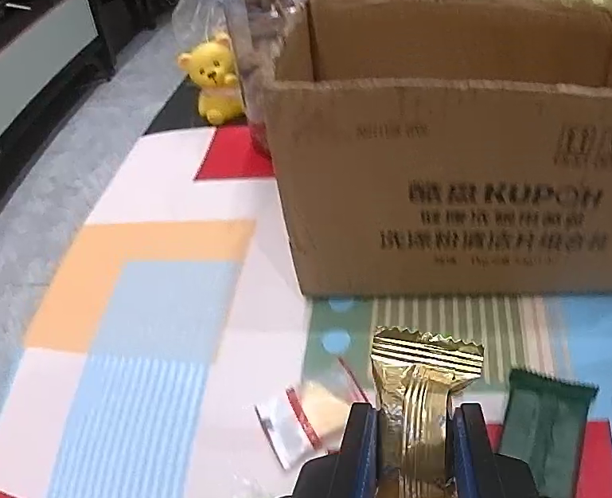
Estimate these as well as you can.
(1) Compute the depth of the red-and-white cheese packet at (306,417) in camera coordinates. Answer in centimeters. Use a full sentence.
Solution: In camera coordinates, the red-and-white cheese packet at (306,417) has a depth of 25.7 centimeters.
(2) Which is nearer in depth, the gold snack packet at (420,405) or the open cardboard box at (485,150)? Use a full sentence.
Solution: For the gold snack packet at (420,405) versus the open cardboard box at (485,150), closer to the camera is the gold snack packet.
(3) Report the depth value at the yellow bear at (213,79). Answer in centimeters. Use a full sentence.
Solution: The distance between the lens and the yellow bear at (213,79) is 46.3 centimeters.
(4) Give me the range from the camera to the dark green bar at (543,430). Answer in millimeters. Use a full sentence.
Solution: The dark green bar at (543,430) is at a depth of 225 millimeters.
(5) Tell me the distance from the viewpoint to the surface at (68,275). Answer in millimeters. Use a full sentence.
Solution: From the viewpoint of this photo, the surface at (68,275) is 383 millimeters away.
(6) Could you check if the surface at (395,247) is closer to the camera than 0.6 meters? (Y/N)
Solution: Y
